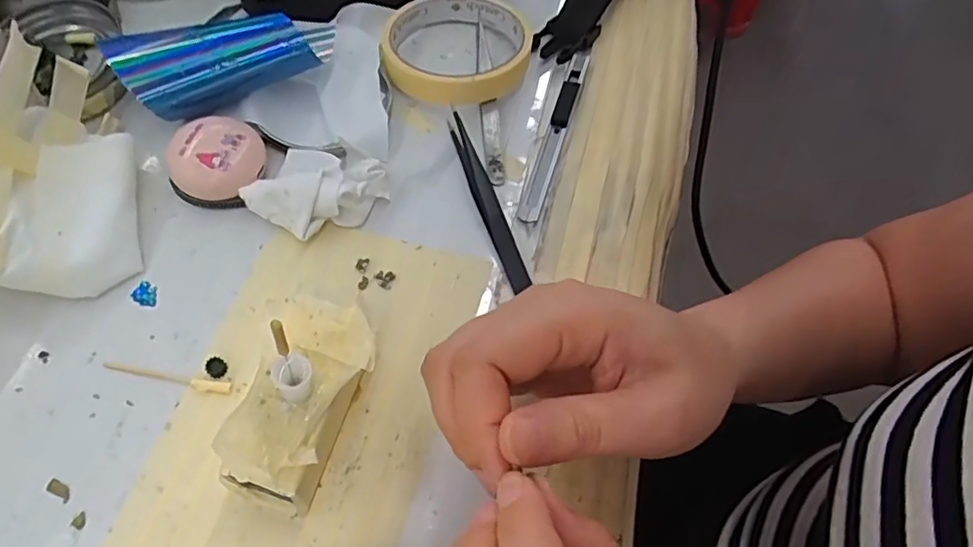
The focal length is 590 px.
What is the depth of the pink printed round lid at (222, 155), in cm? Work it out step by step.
Opposite edges: (165, 159), (267, 159)
Actual span across the view: about 5.3 cm
Span in the image = 267 - 165 = 102 px
Depth = focal length * actual span / span in the image = 590 * 5.3 / 102 = 30.7 cm
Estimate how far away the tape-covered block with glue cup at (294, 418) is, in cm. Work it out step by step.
Opposite edges: (354, 305), (264, 502)
Actual span across the view: about 8.7 cm
Span in the image = sqrt((354 - 264)^2 + (502 - 305)^2) = 217 px
Depth = focal length * actual span / span in the image = 590 * 8.7 / 217 = 23.7 cm
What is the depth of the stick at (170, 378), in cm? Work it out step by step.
Opposite edges: (103, 366), (232, 387)
Actual span across the view: about 5.8 cm
Span in the image = sqrt((232 - 103)^2 + (387 - 366)^2) = 131 px
Depth = focal length * actual span / span in the image = 590 * 5.8 / 131 = 26.1 cm
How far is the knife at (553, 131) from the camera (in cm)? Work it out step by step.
Opposite edges: (581, 53), (524, 224)
Actual span across the view: about 10.2 cm
Span in the image = sqrt((581 - 524)^2 + (224 - 53)^2) = 180 px
Depth = focal length * actual span / span in the image = 590 * 10.2 / 180 = 33.4 cm
